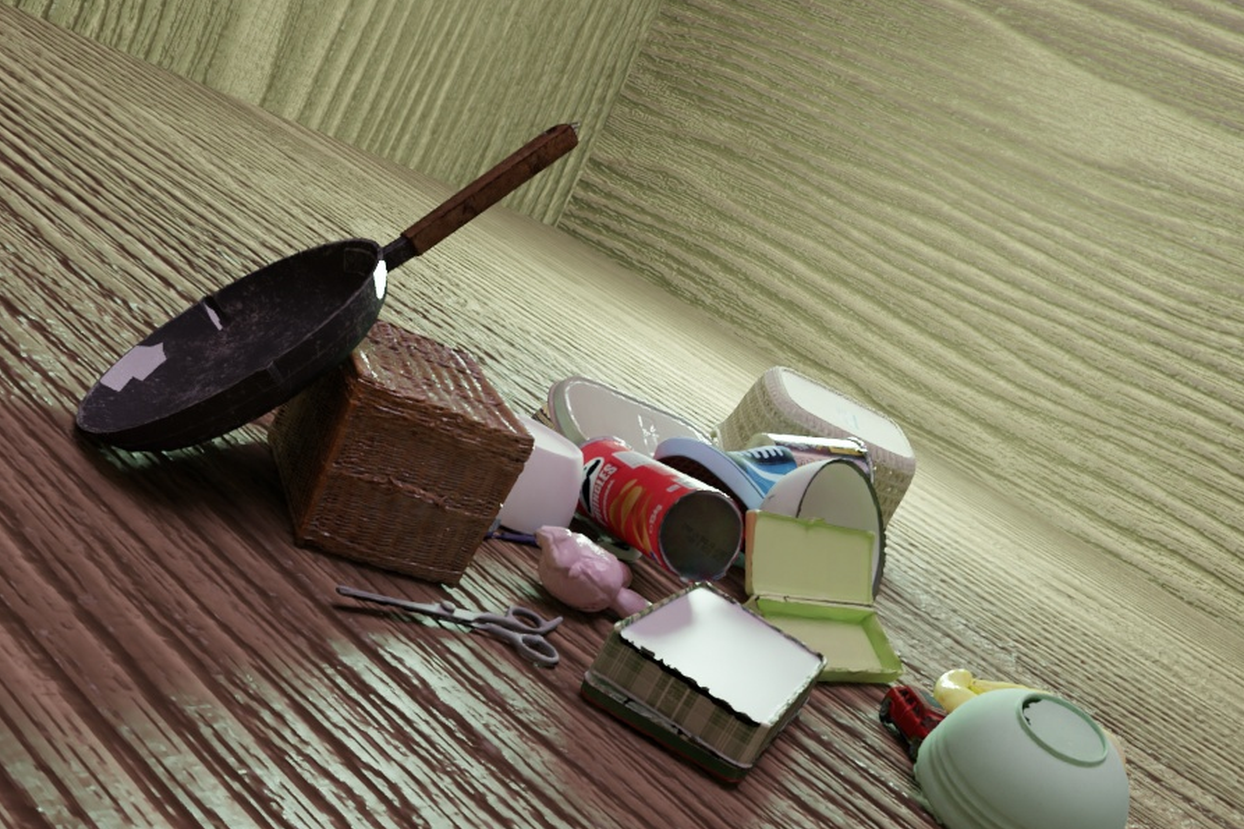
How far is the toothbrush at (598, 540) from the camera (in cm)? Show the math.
Opposite edges: (490, 529), (640, 555)
Physical size across the line of sight ~ 11.7 cm
Apparent size = sqrt((640 - 490)**2 + (555 - 529)**2) = 152 px
Focal length ~ 1280 px
Depth = focal length * physical size / apparent size = 1280 * 11.7 / 152 = 98.5 cm
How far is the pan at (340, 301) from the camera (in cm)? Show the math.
Opposite edges: (90, 390), (578, 143)
Physical size across the line of sight ~ 34.1 cm
Apparent size = sqrt((578 - 90)**2 + (390 - 143)**2) = 547 px
Depth = focal length * physical size / apparent size = 1280 * 34.1 / 547 = 79.8 cm
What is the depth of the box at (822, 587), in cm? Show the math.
Opposite edges: (820, 521), (821, 681)
Physical size across the line of sight ~ 12.9 cm
Apparent size = sqrt((821 - 820)**2 + (681 - 521)**2) = 160 px
Depth = focal length * physical size / apparent size = 1280 * 12.9 / 160 = 103.2 cm
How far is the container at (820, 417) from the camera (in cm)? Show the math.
Opposite edges: (738, 402), (912, 481)
Physical size across the line of sight ~ 23.2 cm
Apparent size = sqrt((912 - 738)**2 + (481 - 402)**2) = 191 px
Depth = focal length * physical size / apparent size = 1280 * 23.2 / 191 = 155.5 cm
